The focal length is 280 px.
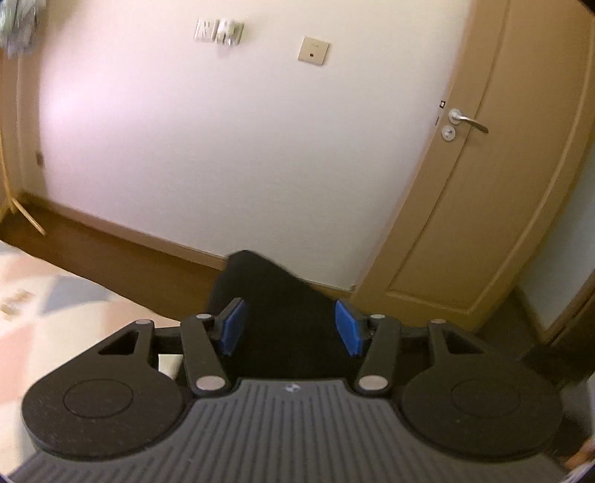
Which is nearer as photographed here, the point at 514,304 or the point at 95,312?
the point at 95,312

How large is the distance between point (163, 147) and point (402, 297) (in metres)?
1.173

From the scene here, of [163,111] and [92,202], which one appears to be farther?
[92,202]

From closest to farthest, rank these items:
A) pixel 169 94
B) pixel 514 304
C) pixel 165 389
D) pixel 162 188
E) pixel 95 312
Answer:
pixel 165 389 → pixel 95 312 → pixel 169 94 → pixel 162 188 → pixel 514 304

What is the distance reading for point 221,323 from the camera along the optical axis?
10.1cm

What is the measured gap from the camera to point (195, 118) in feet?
3.016

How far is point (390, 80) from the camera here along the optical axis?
32.59 inches

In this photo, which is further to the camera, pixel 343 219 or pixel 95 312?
pixel 343 219

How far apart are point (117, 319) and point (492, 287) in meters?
1.461

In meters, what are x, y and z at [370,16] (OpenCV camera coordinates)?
(0.261, -0.769, 0.708)

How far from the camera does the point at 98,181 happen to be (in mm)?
1041

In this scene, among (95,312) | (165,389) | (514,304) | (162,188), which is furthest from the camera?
(514,304)

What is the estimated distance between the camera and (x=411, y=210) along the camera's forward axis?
36.76 inches

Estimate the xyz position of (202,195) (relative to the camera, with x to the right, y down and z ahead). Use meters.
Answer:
(-0.379, -0.176, 1.088)

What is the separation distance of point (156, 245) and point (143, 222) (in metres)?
0.128

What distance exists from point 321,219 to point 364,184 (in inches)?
8.82

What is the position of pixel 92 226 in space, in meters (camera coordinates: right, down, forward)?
(-1.063, -0.063, 1.177)

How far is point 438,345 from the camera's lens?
7.4 cm

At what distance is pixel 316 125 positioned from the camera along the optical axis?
93.6 centimetres

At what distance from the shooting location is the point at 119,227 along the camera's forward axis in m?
1.177

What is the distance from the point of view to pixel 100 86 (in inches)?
31.89

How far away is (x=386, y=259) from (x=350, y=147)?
447 millimetres

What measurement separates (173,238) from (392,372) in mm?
1277
